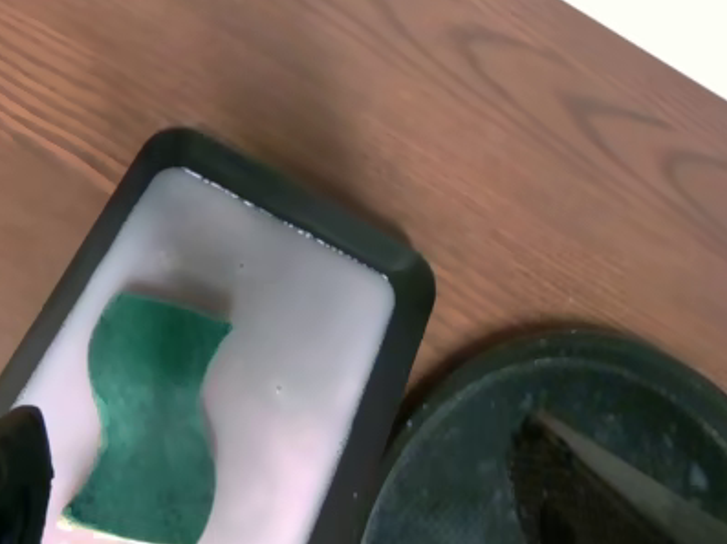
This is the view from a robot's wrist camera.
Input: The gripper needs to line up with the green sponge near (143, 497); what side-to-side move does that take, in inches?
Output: Left by 2.5 inches.
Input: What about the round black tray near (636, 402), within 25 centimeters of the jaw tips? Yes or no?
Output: No.
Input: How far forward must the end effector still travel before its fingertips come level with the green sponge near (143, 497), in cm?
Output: 12.5 centimeters.
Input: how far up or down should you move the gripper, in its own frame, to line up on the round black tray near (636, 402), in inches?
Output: Down by 8.2 inches.
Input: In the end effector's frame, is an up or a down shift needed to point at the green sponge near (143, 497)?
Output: Down.
